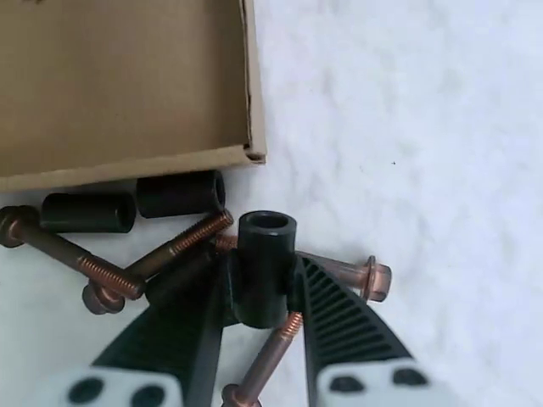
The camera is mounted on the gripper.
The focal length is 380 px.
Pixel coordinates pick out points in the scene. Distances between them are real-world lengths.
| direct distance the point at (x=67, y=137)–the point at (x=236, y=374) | 0.132 meters |
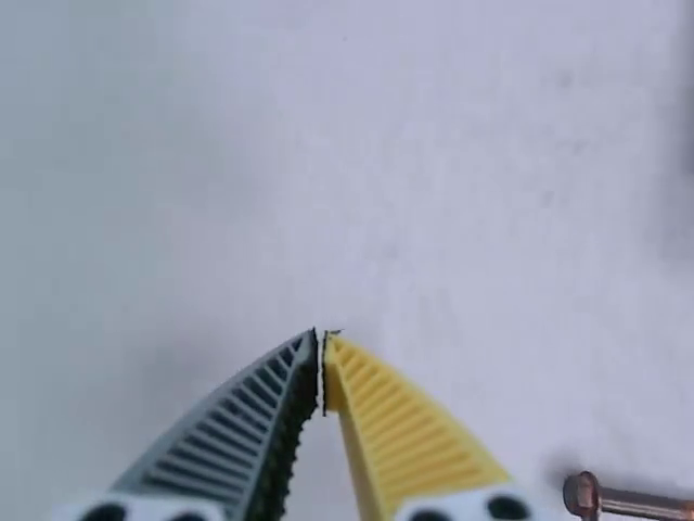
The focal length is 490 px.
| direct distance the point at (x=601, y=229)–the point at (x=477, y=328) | 0.066 meters |
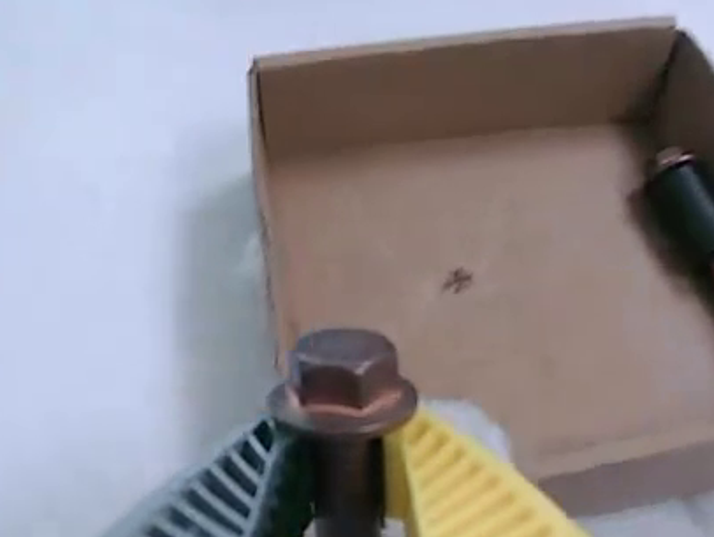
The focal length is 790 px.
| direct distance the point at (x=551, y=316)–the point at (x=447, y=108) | 0.087 meters |
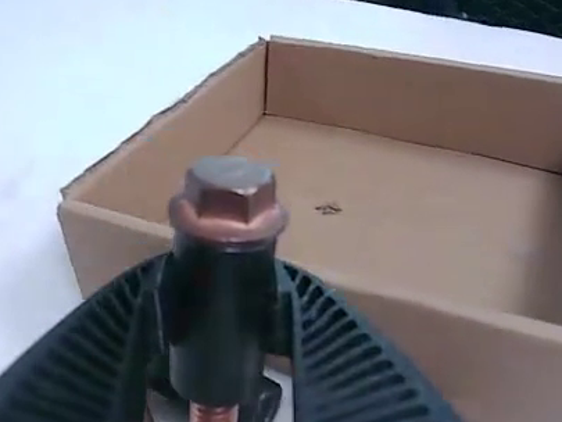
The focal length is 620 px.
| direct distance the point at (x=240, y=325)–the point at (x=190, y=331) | 0.010 meters |
